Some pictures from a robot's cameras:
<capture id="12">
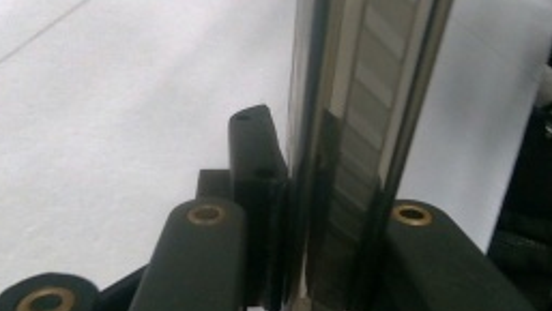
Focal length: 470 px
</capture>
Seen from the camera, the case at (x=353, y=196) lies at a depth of 7 centimeters.
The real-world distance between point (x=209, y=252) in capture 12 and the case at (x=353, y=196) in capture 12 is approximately 2 centimeters.
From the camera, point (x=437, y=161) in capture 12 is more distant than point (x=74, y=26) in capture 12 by 4 centimeters.
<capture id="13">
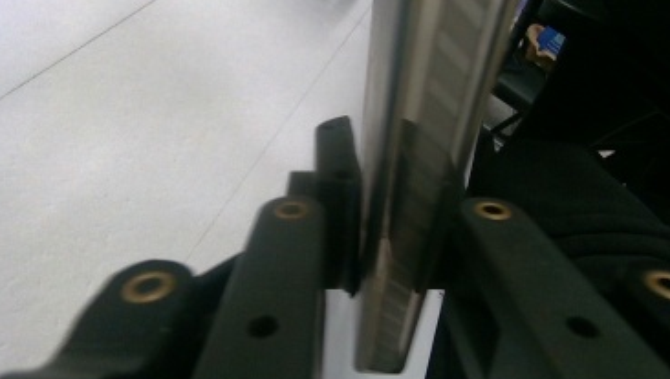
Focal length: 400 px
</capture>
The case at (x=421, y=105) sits 6 centimeters from the camera.
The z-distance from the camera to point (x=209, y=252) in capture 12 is 7 centimeters.
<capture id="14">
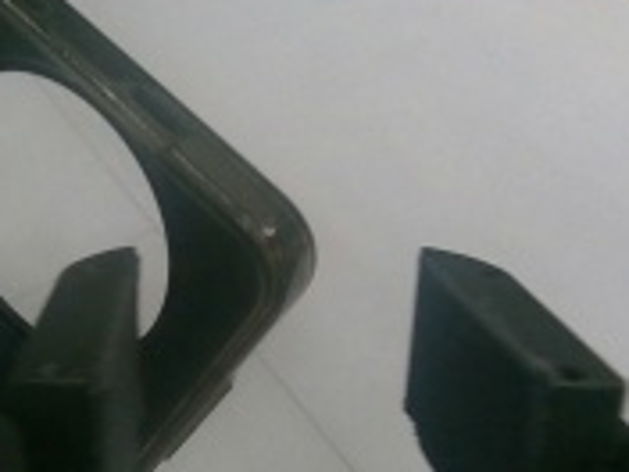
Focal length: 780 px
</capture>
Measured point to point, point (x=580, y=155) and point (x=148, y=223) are 20 centimeters apart.
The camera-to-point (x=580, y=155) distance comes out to 37 centimeters.
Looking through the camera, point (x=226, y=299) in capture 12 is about 6 centimeters away.
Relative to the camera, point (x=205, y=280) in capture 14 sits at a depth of 11 centimeters.
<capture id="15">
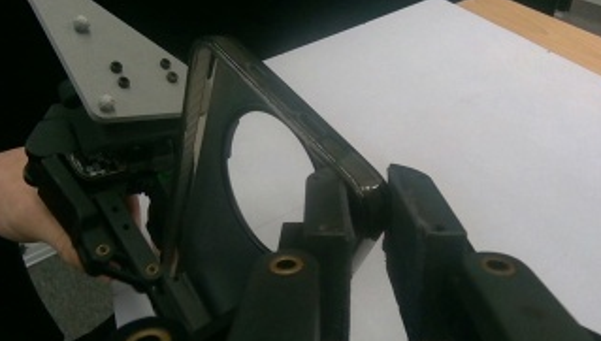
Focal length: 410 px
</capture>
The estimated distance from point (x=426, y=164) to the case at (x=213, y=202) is 24 centimeters.
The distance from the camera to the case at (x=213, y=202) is 16 centimeters.
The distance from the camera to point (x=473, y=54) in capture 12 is 27 centimeters.
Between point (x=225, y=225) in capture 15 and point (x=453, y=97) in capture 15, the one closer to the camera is point (x=225, y=225) in capture 15.
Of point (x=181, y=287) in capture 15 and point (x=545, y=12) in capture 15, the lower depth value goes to point (x=181, y=287) in capture 15.
